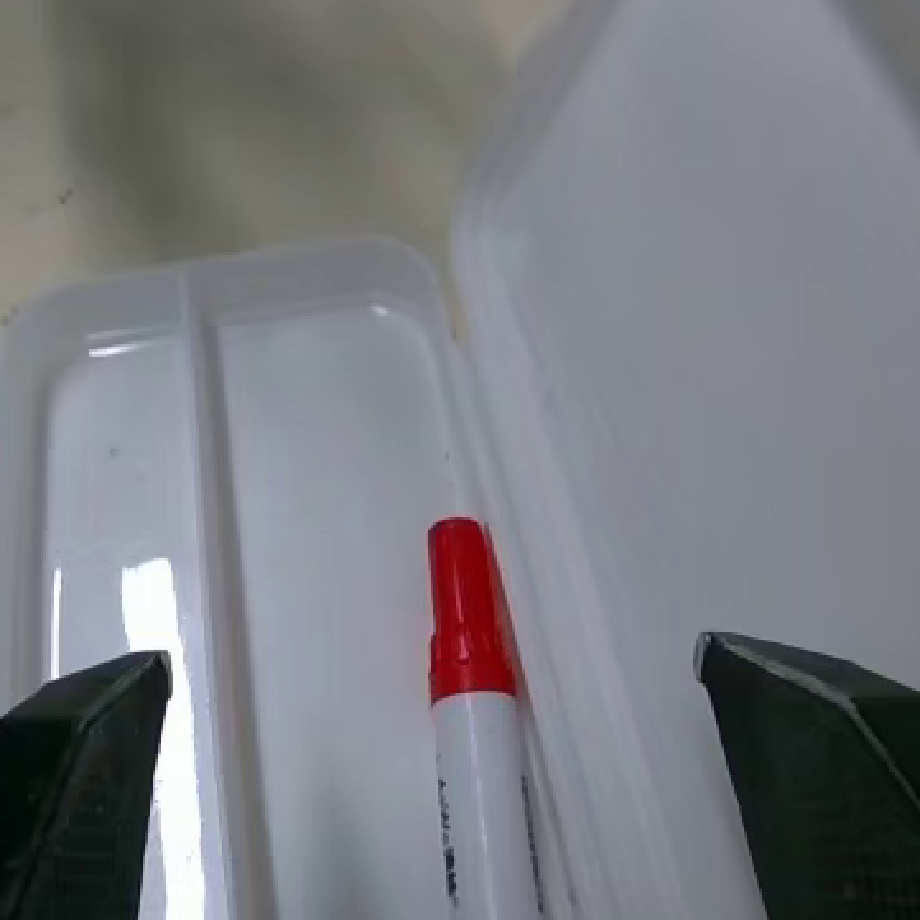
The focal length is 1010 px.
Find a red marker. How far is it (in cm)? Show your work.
Pixel: (488, 804)
Opposite edges: (444, 856), (533, 846)
Size in the image = sqrt((533 - 444)^2 + (856 - 846)^2) = 90 px
True size ≈ 1.3 cm
Distance = focal length * true size / size in the image = 1010 * 1.3 / 90 = 14.6 cm
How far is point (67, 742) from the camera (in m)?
0.077
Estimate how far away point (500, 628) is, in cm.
16.2
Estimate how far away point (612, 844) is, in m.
0.148
